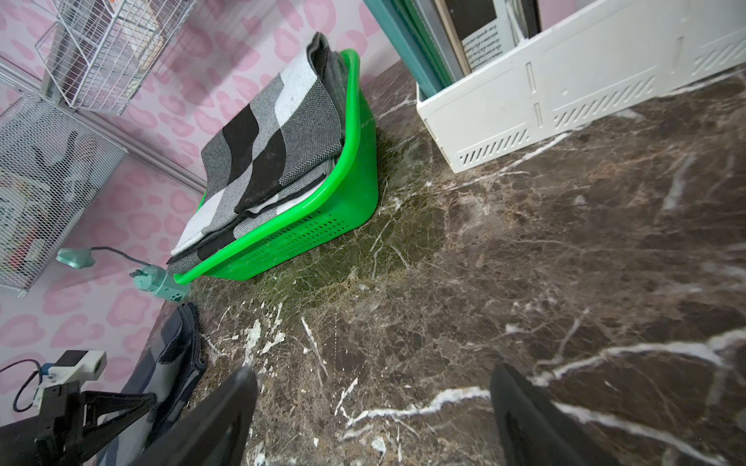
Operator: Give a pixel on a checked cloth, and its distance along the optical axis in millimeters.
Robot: (274, 133), 332 millimeters
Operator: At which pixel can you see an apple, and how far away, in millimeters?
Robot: Not found.
